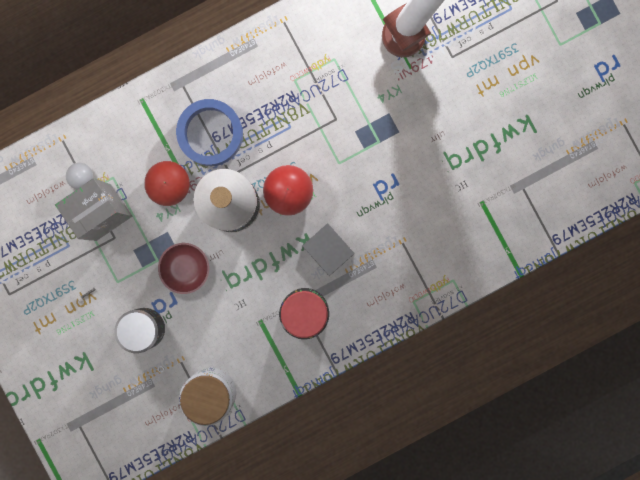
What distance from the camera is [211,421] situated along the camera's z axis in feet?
7.921

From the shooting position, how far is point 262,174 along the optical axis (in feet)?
8.426

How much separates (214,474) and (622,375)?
3.167 ft

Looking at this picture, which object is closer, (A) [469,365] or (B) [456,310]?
(B) [456,310]

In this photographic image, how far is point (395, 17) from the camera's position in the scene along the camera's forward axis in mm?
2439

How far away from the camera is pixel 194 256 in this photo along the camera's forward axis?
256.2cm

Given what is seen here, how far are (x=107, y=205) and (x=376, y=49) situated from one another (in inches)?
20.30

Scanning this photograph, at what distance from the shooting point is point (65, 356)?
8.413 ft

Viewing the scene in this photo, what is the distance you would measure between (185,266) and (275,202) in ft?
0.607

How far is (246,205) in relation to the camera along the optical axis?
231.8 cm

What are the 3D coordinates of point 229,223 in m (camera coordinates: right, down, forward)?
(-0.130, -0.024, 2.321)

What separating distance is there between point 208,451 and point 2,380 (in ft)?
2.901

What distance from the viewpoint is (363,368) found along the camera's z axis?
11.086 ft

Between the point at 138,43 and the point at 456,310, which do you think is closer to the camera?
the point at 456,310

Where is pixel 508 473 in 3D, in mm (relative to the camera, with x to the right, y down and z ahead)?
(290, 359, 2488)

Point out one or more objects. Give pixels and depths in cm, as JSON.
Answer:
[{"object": "ball", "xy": [78, 175], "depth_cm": 252.6}]

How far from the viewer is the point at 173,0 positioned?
10.541 ft
